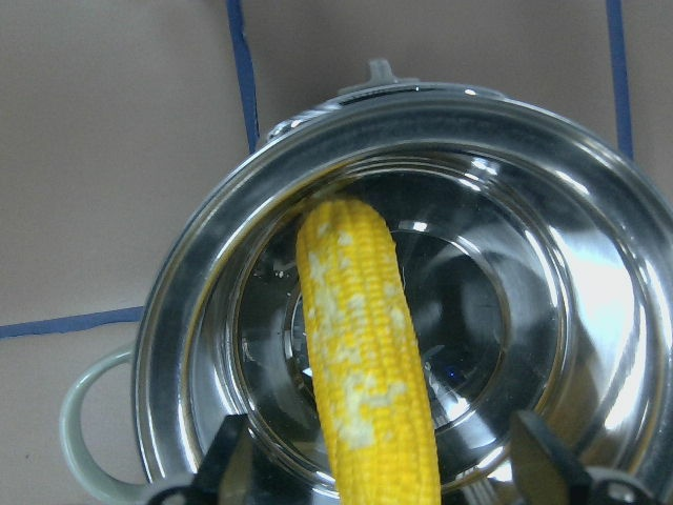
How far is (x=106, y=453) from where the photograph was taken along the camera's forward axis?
1.086 feet

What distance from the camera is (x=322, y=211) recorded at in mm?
224

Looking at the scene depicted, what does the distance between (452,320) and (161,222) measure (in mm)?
193

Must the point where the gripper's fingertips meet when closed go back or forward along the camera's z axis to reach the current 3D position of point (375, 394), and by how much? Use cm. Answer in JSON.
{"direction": "forward", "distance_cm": 4.9}

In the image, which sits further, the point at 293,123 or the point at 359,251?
the point at 359,251

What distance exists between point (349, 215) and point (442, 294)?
99mm

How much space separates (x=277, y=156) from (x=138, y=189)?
0.174 m

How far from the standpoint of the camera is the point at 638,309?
219 millimetres

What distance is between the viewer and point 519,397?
0.926ft

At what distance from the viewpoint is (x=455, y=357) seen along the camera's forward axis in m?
0.296

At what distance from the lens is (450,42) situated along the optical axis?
310 mm

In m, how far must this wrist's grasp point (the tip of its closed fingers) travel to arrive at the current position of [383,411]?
0.049

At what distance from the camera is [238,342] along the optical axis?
0.851ft

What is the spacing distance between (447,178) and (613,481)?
0.547ft

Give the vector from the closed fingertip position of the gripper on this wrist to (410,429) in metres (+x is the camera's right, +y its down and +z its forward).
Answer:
(0.018, 0.017, 0.048)

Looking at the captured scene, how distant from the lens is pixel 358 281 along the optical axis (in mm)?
216

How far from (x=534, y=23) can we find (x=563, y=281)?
0.171m

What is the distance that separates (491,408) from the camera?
29.1 cm

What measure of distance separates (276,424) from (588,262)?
0.184 meters

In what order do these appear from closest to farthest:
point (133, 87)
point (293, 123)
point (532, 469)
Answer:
point (532, 469) → point (293, 123) → point (133, 87)

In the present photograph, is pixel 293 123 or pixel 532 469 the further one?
pixel 293 123

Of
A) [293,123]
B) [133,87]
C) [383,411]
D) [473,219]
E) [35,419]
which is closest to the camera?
[293,123]

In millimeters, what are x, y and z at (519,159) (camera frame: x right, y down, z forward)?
(72, -38, 195)

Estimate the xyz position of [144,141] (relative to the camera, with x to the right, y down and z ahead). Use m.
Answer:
(-0.123, -0.071, 0.307)

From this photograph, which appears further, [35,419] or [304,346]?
[35,419]

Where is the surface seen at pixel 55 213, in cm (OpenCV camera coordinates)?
(-18.0, -2.6, 30.9)

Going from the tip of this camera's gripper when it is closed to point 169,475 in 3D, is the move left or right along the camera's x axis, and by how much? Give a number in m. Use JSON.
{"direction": "left", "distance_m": 0.079}
